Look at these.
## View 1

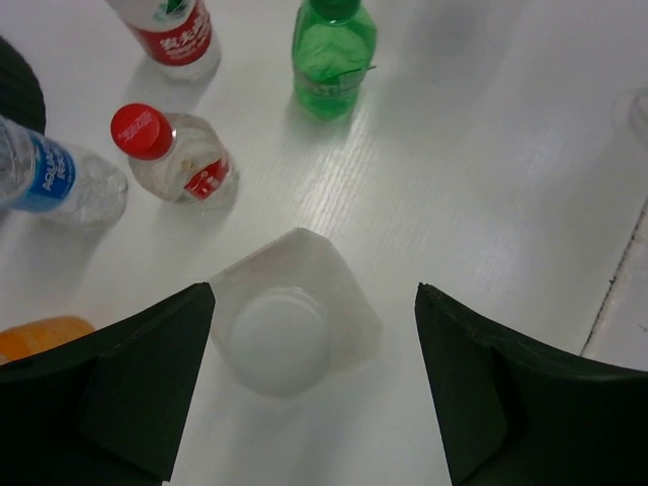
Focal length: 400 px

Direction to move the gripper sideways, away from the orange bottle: right.
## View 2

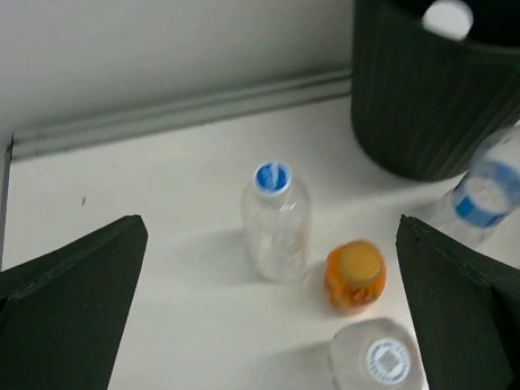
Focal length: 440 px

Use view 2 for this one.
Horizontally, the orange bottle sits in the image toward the right.
